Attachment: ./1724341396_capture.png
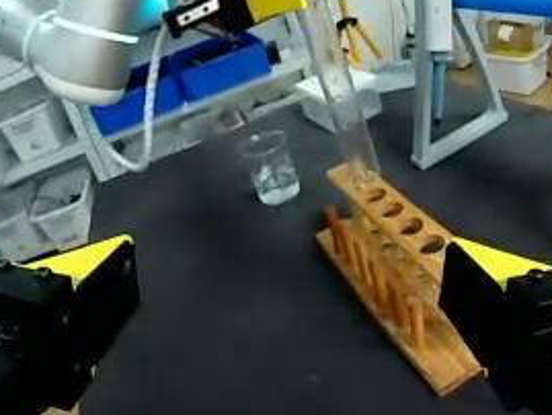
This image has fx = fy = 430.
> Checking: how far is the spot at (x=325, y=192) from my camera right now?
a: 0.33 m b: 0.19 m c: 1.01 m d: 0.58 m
d
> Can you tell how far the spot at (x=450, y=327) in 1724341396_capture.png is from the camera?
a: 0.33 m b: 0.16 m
a
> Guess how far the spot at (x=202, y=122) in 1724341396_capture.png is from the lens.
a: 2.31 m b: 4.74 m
a
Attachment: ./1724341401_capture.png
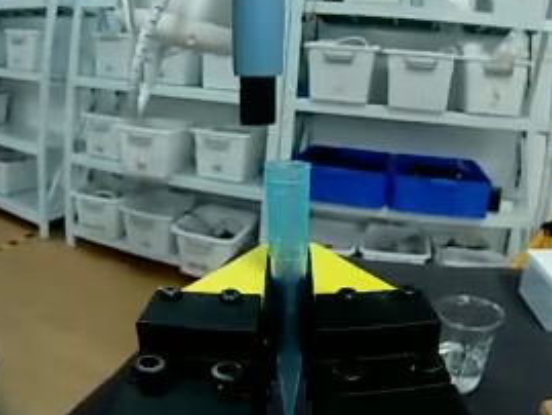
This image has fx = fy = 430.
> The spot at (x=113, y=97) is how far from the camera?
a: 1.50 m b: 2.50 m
b
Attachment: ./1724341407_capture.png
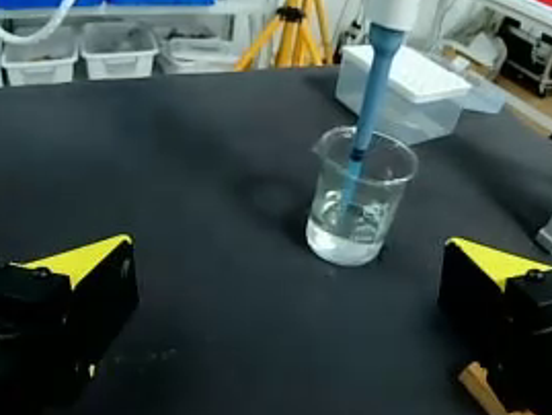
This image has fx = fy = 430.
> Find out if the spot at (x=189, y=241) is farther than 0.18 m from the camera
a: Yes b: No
a
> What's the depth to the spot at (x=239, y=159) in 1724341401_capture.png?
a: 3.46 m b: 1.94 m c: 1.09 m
b
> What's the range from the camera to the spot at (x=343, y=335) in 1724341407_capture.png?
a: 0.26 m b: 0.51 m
a
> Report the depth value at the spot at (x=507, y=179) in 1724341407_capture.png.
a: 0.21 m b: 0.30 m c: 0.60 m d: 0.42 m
d
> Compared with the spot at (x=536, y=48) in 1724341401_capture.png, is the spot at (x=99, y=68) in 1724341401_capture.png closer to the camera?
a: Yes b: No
b
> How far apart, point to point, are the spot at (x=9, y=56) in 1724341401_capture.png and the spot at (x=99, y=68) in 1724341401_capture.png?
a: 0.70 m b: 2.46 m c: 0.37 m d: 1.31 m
a
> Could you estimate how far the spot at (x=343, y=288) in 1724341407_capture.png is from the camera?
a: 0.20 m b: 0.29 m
b
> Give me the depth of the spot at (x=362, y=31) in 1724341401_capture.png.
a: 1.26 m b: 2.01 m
b
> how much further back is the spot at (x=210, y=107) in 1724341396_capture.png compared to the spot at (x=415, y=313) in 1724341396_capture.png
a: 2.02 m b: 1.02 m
a
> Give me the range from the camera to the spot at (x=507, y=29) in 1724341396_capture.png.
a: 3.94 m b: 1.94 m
b
